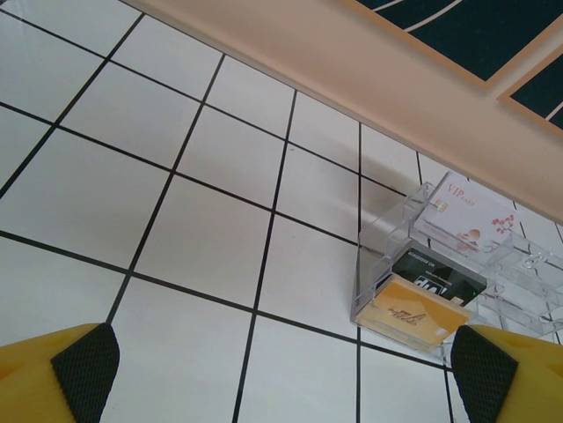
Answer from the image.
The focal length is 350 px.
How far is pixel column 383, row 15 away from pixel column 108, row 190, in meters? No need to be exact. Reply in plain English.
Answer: Pixel column 383, row 15 and pixel column 108, row 190 are 0.36 m apart.
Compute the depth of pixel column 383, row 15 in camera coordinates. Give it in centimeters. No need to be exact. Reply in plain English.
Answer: The camera is separated from pixel column 383, row 15 by 40 cm.
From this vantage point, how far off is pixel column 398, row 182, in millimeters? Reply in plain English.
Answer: In this image, the depth of pixel column 398, row 182 is roughly 448 mm.
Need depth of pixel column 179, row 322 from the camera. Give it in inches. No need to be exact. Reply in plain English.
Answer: Seen from the camera, pixel column 179, row 322 lies at a depth of 10 in.
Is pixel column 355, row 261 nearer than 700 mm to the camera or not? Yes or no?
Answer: Yes.
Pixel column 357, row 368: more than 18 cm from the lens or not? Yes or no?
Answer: Yes.
